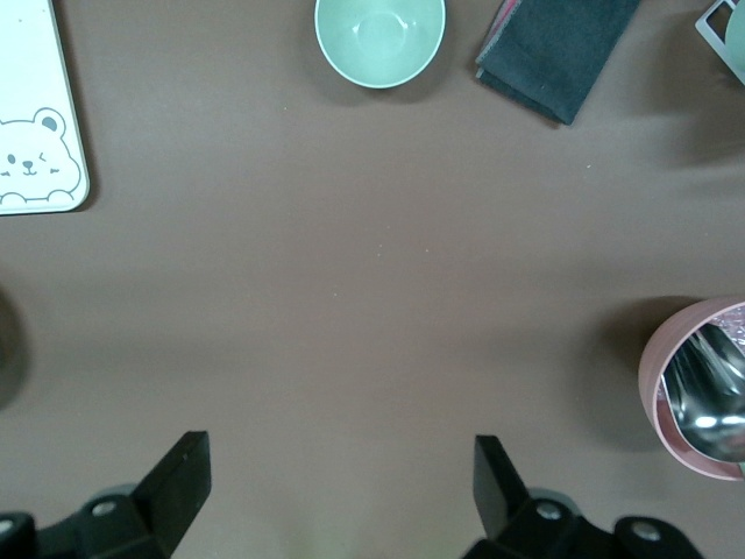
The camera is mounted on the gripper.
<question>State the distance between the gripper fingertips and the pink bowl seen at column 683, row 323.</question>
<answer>Approximately 0.424 m.</answer>
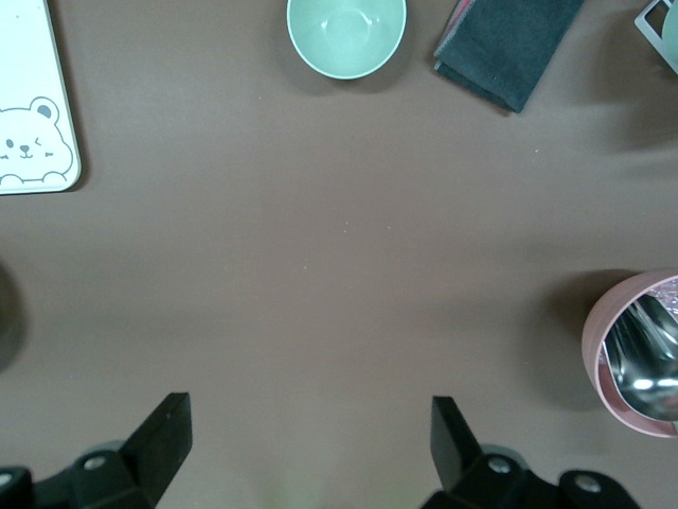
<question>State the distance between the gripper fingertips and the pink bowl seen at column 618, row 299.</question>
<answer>Approximately 0.418 m.</answer>
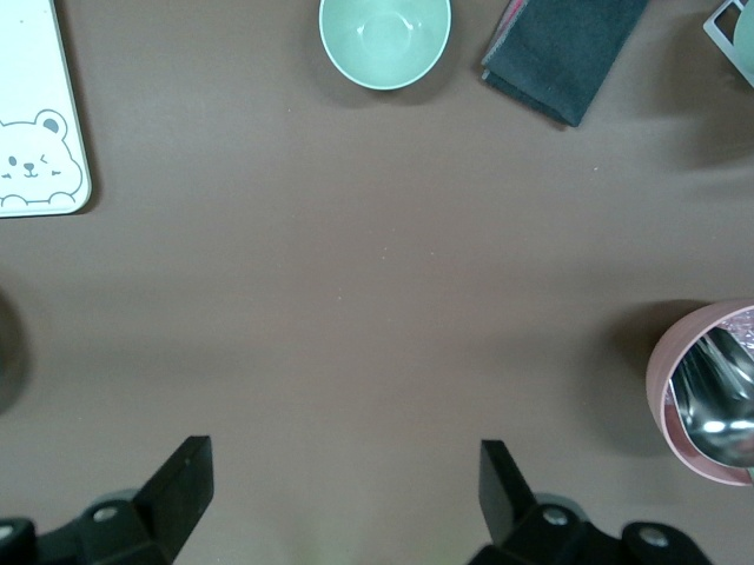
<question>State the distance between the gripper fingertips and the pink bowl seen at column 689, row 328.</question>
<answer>Approximately 0.426 m.</answer>
